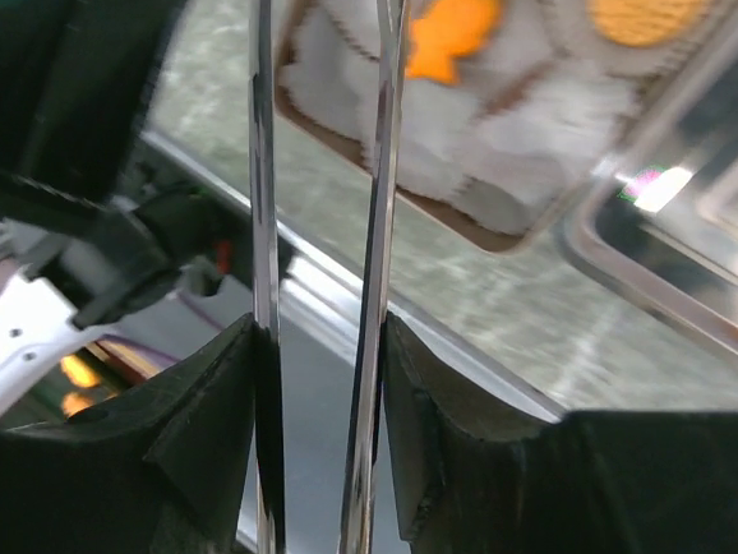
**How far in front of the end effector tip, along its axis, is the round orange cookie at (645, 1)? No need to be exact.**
0.17 metres

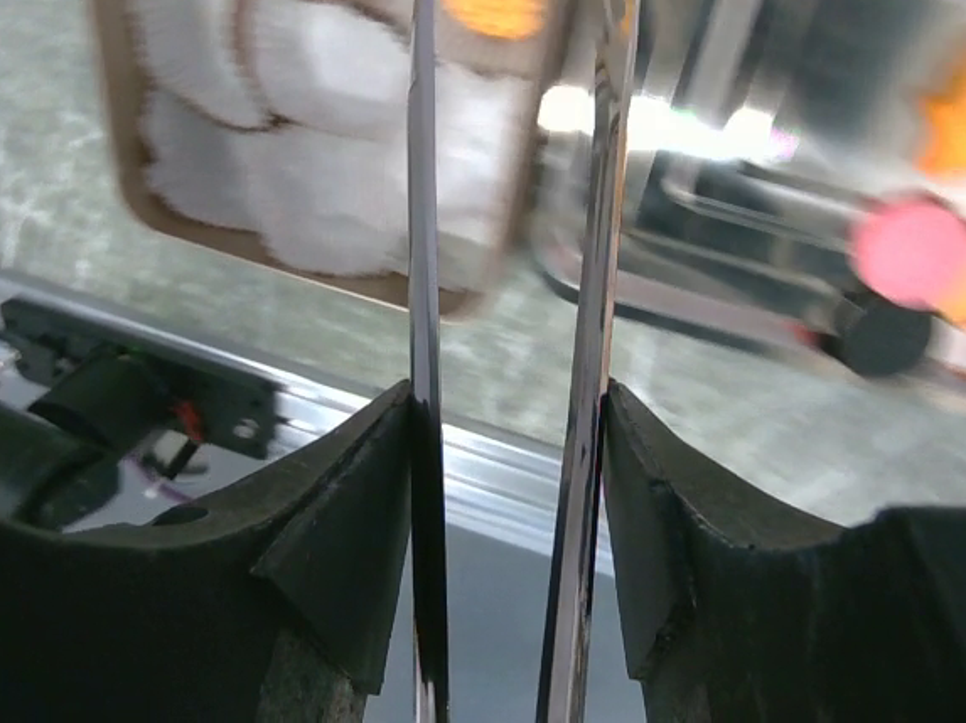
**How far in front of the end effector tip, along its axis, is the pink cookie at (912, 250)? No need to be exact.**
0.12 metres

